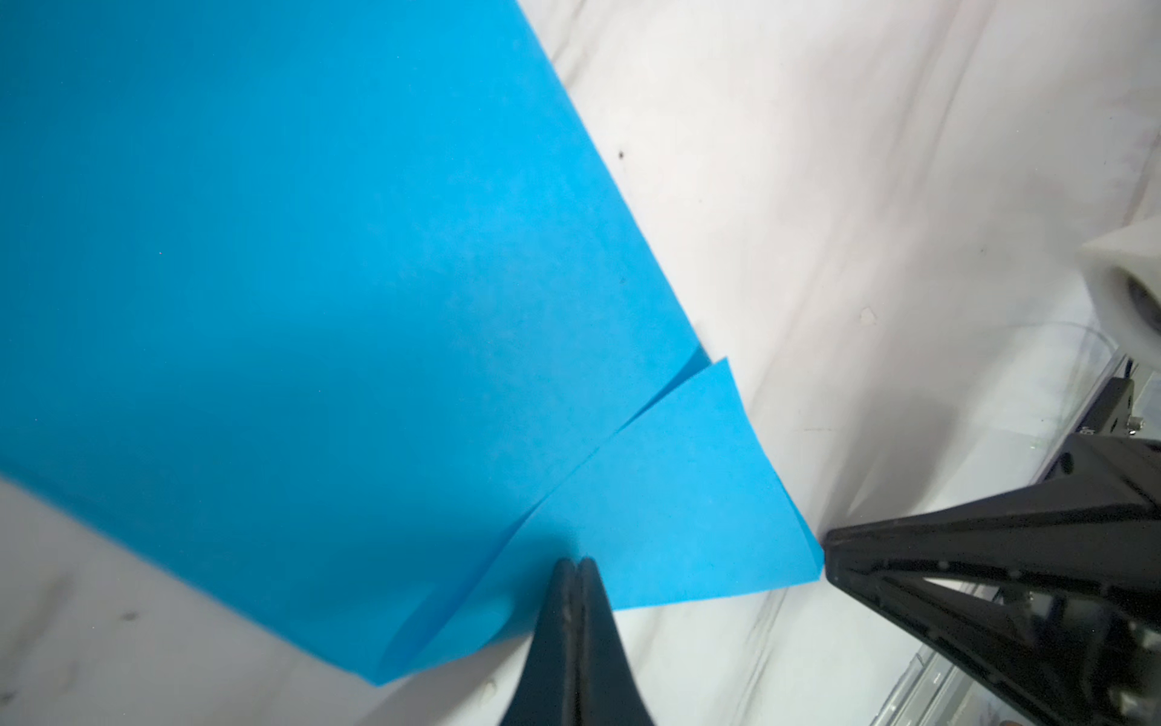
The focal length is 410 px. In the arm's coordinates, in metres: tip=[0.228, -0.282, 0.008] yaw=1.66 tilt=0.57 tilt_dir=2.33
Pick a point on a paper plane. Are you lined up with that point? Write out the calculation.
Paper plane: at (315, 315)
Spot straight below the gripper: (564, 579)
Error right in the image ≈ -0.047 m
Error up in the image ≈ 0.059 m
Image right, in the arm's axes = (cos(yaw), sin(yaw)) = (cos(1.66), sin(1.66)) = (-0.089, 0.996)
Image up, in the arm's axes = (-sin(yaw), cos(yaw)) = (-0.996, -0.089)
Move = error right × image right + error up × image up = -0.047 × (-0.089, 0.996) + 0.059 × (-0.996, -0.089) = (-0.055, -0.052) m
Goal = tip + move = (0.228, -0.282) + (-0.055, -0.052) = (0.173, -0.334) m
Length of the move = √((-0.055)² + (-0.052)²) = 0.076 m
Lined up (within 0.02 m)? 0.076 ≥ 0.02, so no
